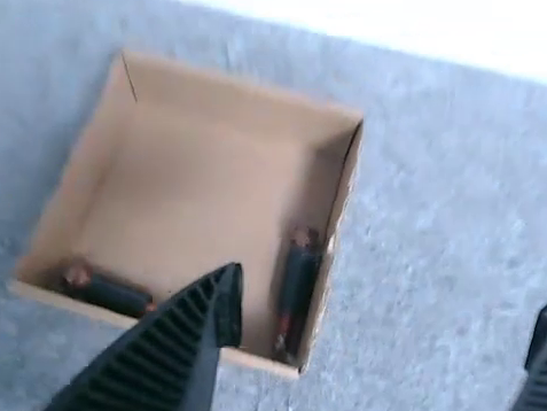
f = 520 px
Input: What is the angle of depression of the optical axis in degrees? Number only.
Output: 70
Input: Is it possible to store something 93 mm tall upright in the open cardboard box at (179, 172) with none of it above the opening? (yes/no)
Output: No.
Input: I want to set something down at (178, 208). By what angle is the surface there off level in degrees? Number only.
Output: 1
